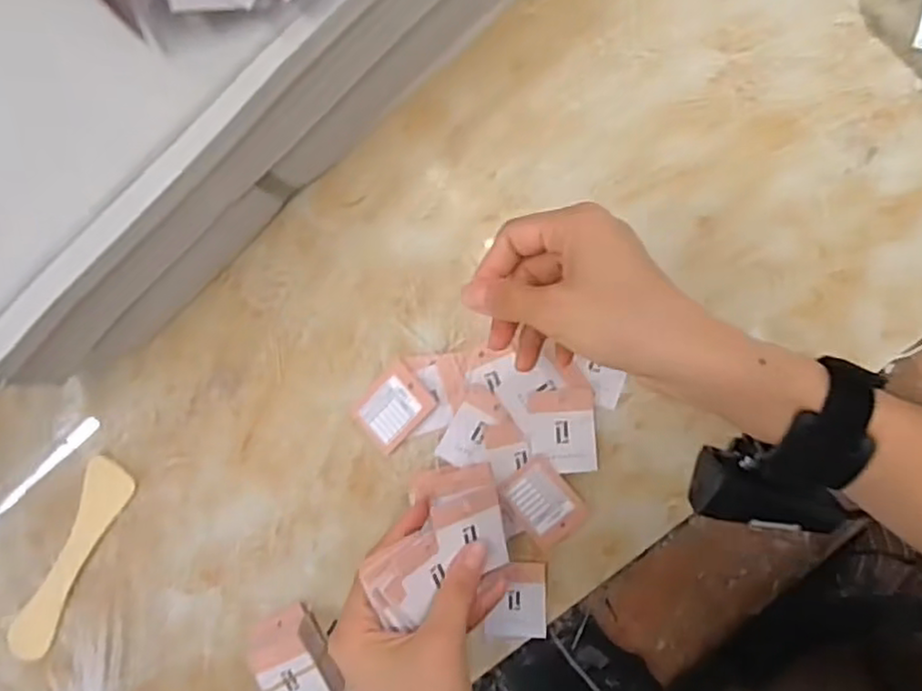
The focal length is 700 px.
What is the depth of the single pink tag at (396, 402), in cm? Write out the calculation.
Edge pixels: (367, 433), (420, 380)
True size: about 4.6 cm
Apparent size = sqrt((420 - 367)^2 + (433 - 380)^2) = 75 px
Depth = focal length * true size / apparent size = 700 * 4.6 / 75 = 42.9 cm
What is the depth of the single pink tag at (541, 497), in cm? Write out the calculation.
Edge pixels: (517, 470), (569, 534)
True size: about 4.9 cm
Apparent size = sqrt((569 - 517)^2 + (534 - 470)^2) = 82 px
Depth = focal length * true size / apparent size = 700 * 4.9 / 82 = 41.8 cm
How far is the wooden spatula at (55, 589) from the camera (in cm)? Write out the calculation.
Edge pixels: (118, 463), (20, 660)
True size: about 14.7 cm
Apparent size = sqrt((118 - 20)^2 + (660 - 463)^2) = 220 px
Depth = focal length * true size / apparent size = 700 * 14.7 / 220 = 46.8 cm
